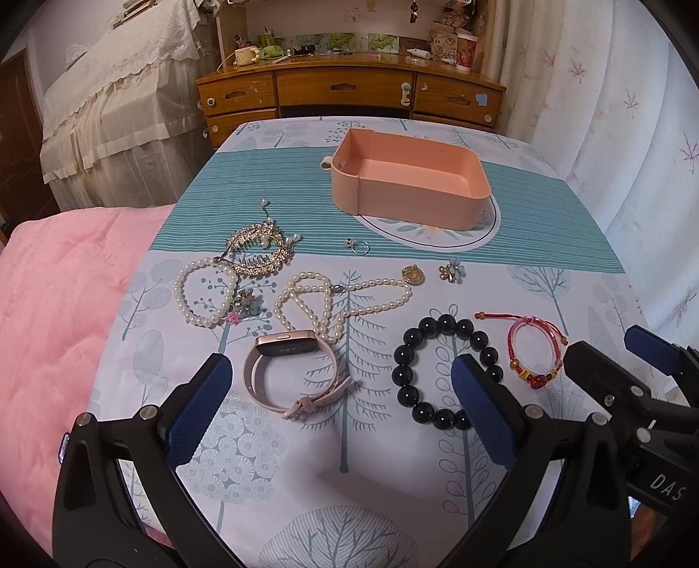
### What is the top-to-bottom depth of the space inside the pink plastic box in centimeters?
5cm.

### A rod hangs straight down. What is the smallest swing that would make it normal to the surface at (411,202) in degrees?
88 degrees.

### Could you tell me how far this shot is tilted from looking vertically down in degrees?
35 degrees.

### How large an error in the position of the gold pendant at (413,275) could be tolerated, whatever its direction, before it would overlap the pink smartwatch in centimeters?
9cm.

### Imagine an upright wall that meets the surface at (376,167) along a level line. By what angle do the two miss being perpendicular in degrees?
3 degrees.

